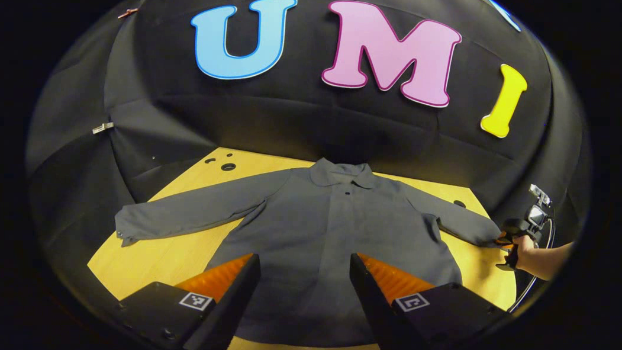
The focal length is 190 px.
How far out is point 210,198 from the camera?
0.485 m

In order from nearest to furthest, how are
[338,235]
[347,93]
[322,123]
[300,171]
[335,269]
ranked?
[335,269] → [338,235] → [347,93] → [322,123] → [300,171]

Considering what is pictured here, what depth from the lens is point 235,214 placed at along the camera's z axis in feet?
1.457

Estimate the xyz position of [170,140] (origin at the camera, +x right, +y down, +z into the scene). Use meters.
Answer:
(-0.621, -0.175, 0.661)

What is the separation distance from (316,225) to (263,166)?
351mm

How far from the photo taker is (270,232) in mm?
403

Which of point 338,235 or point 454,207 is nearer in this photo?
point 338,235

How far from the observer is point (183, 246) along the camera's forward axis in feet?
1.066

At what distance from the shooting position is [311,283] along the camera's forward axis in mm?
293

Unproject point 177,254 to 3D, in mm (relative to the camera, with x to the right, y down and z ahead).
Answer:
(-286, 199, 301)

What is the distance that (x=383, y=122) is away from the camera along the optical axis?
503mm

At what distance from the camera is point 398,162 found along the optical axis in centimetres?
60.9

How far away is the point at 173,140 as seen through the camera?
26.31 inches

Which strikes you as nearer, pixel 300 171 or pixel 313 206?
pixel 313 206

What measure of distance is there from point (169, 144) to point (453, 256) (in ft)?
3.662

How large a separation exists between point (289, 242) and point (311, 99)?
1.385 ft

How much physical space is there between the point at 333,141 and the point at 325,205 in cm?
24.1

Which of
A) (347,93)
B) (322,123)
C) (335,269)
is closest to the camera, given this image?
(335,269)

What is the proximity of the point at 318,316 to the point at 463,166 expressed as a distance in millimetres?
707

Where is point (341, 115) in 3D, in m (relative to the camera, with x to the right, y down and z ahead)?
(0.088, -0.193, 0.516)

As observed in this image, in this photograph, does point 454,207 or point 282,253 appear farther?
point 454,207

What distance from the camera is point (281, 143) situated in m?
0.658

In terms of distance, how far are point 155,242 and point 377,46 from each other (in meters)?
0.757
